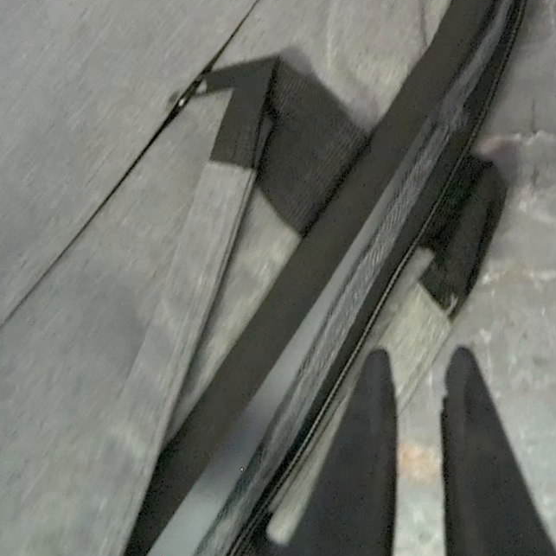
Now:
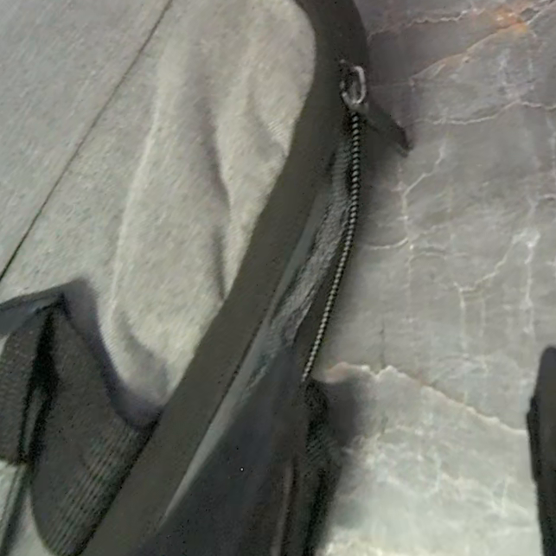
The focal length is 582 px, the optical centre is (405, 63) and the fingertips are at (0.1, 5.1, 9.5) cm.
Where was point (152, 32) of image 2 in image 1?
out of view
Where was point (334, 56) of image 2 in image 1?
out of view
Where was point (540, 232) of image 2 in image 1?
out of view
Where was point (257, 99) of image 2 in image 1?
out of view
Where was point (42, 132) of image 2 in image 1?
out of view
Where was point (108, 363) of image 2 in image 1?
[330, 93]
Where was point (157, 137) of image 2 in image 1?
out of view
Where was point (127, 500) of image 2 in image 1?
[350, 188]
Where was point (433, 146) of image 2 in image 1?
out of view
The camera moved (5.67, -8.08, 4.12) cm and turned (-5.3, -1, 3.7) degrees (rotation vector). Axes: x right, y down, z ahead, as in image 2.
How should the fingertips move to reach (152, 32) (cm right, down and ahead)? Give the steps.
Match in image 1: out of view, so can't triangulate
Depth by eye ≈ 18.2 cm
Right of the camera = (x − centre x) × depth ÷ focal length = (152 − 405) × 18.2 ÷ 582 = -7.9 cm
Down from the camera = (y − centre y) × depth ÷ focal length = (32 − 63) × 18.2 ÷ 582 = -1.0 cm
From the fingertips = (right, down, depth) − fingertips = (-7.9, -1.0, 18.2) − (0.1, 5.1, 9.5) = (-8.0, -6.1, 8.7) cm
Between the fingers? no
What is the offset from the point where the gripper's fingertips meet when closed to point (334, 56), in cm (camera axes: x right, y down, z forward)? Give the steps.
Match in image 1: out of view, so can't triangulate
Depth by eye ≈ 15.7 cm
Right of the camera = (x − centre x) × depth ÷ focal length = (334 − 405) × 15.7 ÷ 582 = -1.9 cm
Down from the camera = (y − centre y) × depth ÷ focal length = (56 − 63) × 15.7 ÷ 582 = -0.2 cm
From the fingertips = (right, down, depth) − fingertips = (-1.9, -0.2, 15.7) − (0.1, 5.1, 9.5) = (-2.0, -5.3, 6.2) cm
Between the fingers? no
